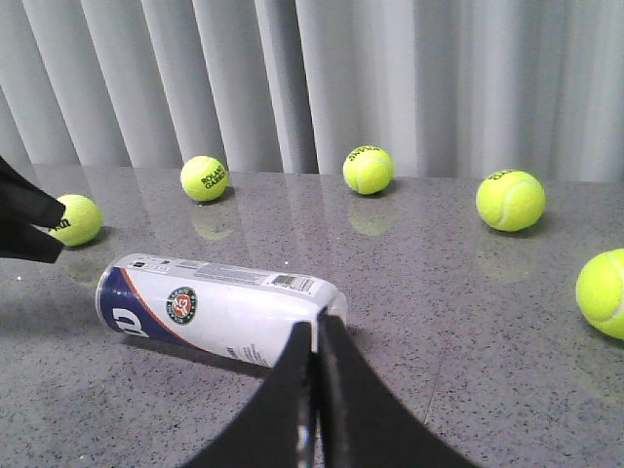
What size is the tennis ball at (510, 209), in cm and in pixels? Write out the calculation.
Physical size: about 6.4 cm
Endpoints: (510, 170), (510, 231)
Size in pixels = 231 - 170 = 61 px
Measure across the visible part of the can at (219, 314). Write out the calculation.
Physical size: about 7.0 cm
Endpoints: (214, 353), (226, 265)
Size in pixels = sqrt((226 - 214)^2 + (353 - 265)^2) = 89 px
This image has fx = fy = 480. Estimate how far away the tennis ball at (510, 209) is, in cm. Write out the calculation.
Distance from the camera = focal length * physical size / size in pixels = 480 * 6.4 / 61 = 50.4 cm
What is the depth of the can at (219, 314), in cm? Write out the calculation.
Distance from the camera = focal length * physical size / size in pixels = 480 * 7.0 / 89 = 37.8 cm
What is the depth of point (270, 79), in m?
0.74
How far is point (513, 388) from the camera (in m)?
0.34
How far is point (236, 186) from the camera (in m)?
0.77
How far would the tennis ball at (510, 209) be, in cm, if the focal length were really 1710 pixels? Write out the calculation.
Distance from the camera = focal length * physical size / size in pixels = 1710 * 6.4 / 61 = 179.4 cm
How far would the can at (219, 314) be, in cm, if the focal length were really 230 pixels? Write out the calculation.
Distance from the camera = focal length * physical size / size in pixels = 230 * 7.0 / 89 = 18.1 cm
